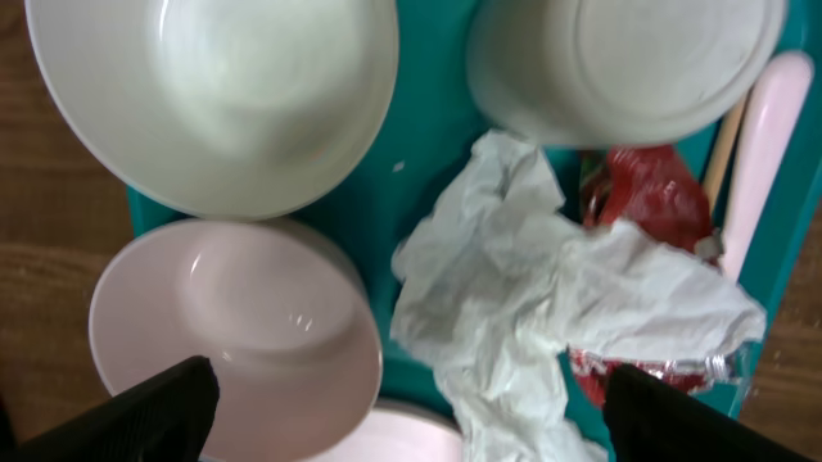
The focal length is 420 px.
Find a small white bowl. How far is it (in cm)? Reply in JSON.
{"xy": [221, 95], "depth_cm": 18.1}
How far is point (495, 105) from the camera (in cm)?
16.0
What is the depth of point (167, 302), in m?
0.195
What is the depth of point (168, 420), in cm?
7.7
